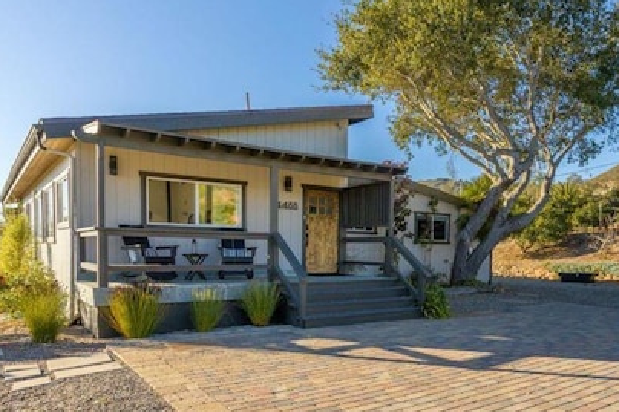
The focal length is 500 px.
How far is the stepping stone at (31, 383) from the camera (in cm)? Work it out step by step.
Opposite edges: (10, 386), (51, 379)
Actual size ≈ 39.2 cm
Size in the image = √((51 - 10)² + (386 - 379)²) = 42 px
Depth = focal length × actual size / size in the image = 500 × 39.2 / 42 = 466.7 cm
